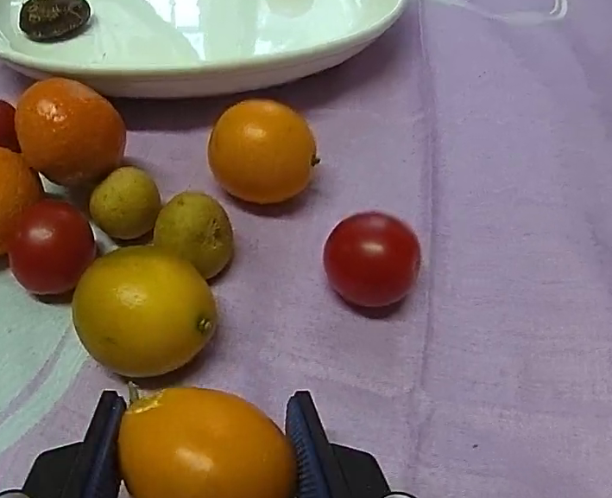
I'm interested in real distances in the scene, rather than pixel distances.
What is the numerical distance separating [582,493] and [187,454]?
0.118 meters

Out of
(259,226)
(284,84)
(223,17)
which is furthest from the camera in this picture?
(223,17)

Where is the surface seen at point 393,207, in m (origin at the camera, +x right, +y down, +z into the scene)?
(0.034, -0.016, 0.202)

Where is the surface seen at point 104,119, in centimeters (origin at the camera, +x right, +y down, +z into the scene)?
(-6.8, -4.5, 16.9)

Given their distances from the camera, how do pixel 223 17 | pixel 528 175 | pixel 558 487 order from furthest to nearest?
1. pixel 223 17
2. pixel 528 175
3. pixel 558 487

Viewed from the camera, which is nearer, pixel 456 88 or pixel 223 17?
pixel 456 88

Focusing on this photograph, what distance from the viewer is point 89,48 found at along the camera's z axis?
0.262 m

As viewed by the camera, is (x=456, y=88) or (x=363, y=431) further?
(x=456, y=88)

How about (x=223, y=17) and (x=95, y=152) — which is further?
(x=223, y=17)

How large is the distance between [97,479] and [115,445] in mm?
15

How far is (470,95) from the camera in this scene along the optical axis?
252 mm

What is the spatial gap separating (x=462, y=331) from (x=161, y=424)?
109 millimetres

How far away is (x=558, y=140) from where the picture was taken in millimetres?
233

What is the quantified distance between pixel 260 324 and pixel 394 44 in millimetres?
191

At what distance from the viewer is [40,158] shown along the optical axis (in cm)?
16.2

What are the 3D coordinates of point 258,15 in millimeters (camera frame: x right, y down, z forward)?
(-24, -139, 296)

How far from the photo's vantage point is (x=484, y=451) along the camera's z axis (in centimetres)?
14.1

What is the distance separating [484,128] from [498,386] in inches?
5.05

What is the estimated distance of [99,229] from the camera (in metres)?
0.186

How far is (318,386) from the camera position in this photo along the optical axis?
154mm

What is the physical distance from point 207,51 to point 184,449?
0.741 feet

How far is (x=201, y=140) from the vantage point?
223mm

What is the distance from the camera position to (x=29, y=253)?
0.153 m
